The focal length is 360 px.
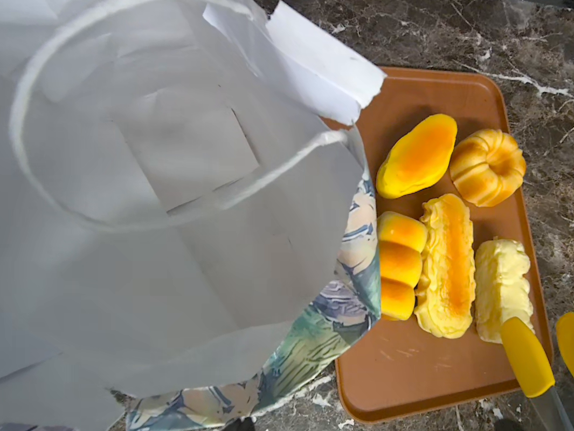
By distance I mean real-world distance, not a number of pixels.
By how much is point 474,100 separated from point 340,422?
414 millimetres

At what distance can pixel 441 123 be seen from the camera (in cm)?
40.1

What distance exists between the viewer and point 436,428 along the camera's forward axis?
363 mm

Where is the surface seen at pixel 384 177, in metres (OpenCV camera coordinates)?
(0.107, -0.039, 0.386)

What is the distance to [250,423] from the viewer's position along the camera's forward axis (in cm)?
10.0

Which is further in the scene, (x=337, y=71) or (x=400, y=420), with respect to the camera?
(x=400, y=420)

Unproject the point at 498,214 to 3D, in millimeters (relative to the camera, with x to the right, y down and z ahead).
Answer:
(275, -1, 426)

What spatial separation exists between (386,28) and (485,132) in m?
0.192

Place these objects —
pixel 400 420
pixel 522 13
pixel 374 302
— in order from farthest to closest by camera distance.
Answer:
pixel 522 13, pixel 400 420, pixel 374 302

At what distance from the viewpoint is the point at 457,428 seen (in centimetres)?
36.4

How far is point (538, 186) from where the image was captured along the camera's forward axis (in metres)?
0.445

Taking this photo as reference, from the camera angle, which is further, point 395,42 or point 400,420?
point 395,42

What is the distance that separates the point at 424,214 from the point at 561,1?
0.455 meters

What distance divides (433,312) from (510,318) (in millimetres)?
82

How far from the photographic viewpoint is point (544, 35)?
0.509 m

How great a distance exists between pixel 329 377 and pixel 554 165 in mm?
413

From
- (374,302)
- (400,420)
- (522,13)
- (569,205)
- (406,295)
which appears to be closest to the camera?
(374,302)

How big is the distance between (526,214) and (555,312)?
125mm

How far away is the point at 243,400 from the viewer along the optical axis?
0.158 m

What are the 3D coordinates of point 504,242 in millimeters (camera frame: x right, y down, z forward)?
(241, 28, 362)

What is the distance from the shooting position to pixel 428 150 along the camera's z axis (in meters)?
0.390

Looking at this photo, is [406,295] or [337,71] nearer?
[337,71]

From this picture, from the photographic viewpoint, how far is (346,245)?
0.483 feet
